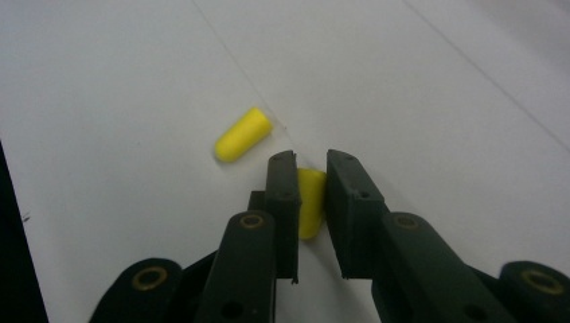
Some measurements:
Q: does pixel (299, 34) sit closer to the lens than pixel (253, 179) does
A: No
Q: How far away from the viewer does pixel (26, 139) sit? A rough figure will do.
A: Roughly 130 mm
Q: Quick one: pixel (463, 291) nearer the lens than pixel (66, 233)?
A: Yes
